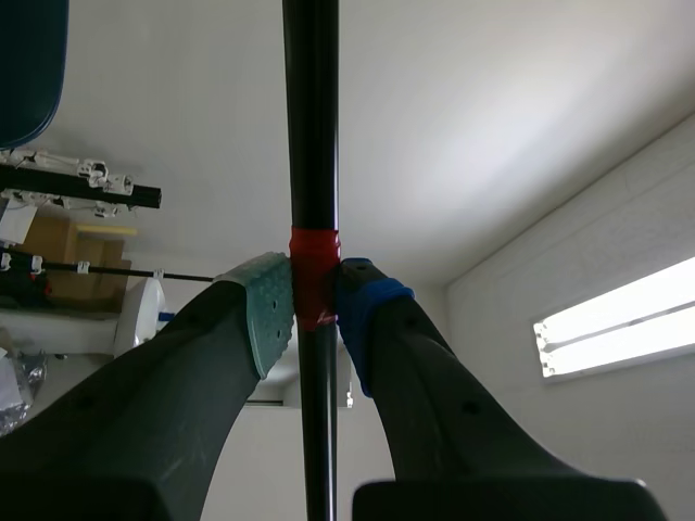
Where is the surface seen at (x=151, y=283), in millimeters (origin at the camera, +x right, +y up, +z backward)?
(-968, -123, -2017)

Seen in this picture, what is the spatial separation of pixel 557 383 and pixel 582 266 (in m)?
0.550

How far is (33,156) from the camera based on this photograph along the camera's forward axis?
1.458 metres

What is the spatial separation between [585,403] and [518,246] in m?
0.855

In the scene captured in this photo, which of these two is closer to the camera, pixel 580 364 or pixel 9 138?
pixel 9 138

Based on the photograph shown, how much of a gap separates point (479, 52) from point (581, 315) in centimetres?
121.3

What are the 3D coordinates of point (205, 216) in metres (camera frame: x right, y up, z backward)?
(-0.706, 0.198, -2.016)

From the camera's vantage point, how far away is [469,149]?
5.418 ft

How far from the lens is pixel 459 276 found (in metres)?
2.801

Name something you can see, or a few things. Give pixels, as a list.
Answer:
- black rod (312, 130)

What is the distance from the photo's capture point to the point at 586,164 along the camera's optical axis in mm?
1760

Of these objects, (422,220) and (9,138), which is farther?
(422,220)

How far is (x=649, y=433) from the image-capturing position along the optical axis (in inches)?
59.33

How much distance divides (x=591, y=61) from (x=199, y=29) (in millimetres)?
1167

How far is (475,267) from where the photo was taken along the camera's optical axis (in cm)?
266.9

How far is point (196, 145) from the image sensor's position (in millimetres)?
1571

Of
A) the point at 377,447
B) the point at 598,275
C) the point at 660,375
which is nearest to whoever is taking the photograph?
the point at 660,375

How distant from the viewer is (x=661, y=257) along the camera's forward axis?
60.34 inches
